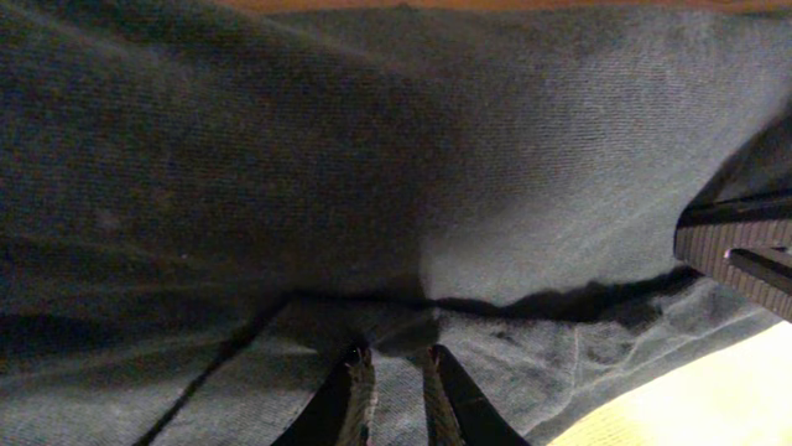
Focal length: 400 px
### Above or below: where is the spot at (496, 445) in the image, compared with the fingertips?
below

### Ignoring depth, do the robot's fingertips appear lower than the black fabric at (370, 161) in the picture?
yes

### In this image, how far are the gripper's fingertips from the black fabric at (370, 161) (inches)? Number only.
2.0

